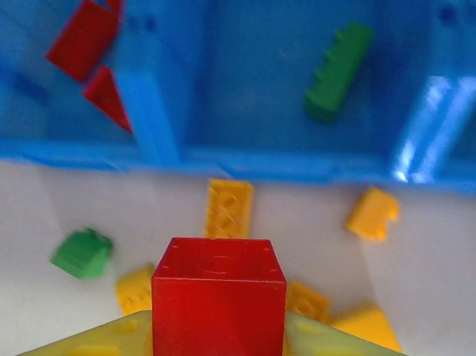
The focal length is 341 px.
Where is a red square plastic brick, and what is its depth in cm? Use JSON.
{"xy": [216, 286], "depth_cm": 7.9}
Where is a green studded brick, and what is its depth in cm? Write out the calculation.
Position in the image: (336, 70)
Edge pixels: (323, 63), (354, 78)
Size in the image = sqrt((354 - 323)^2 + (78 - 63)^2) = 34 px
Physical size: about 2.4 cm
Distance from the camera = focal length * physical size / size in the image = 341 * 2.4 / 34 = 24.1 cm
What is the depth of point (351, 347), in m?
0.07
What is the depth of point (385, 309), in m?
0.24
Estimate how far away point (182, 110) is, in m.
0.23
